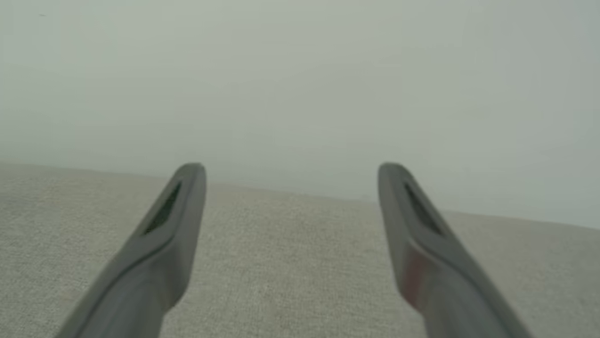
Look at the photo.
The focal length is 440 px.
**Question:** As seen in the photo, which lies farther from the camera: point (471,300) or point (425,51)?
**Answer:** Point (425,51) is further.

**Question:** As seen in the photo, which lies farther from the camera: point (122,127) or point (589,109)?
**Answer:** Point (122,127) is further.

**Question:** As seen in the photo, which lies farther from the camera: point (518,262) or point (368,189)?
**Answer:** Point (368,189) is further.

**Question:** Point (434,154) is how far from the camera?
**Answer:** 64.1cm or so.

**Question:** Give me the direct distance from point (368,189) to point (471,300).
**Answer:** 60.8cm or so.

